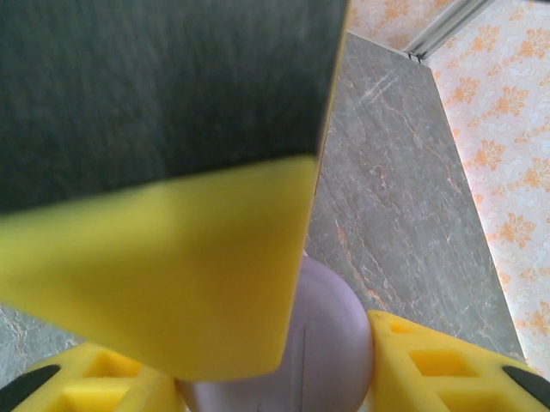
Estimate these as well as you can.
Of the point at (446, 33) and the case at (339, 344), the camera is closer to the case at (339, 344).
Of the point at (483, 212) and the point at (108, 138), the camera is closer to the point at (108, 138).
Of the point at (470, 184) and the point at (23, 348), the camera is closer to the point at (23, 348).
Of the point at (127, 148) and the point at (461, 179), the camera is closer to the point at (127, 148).
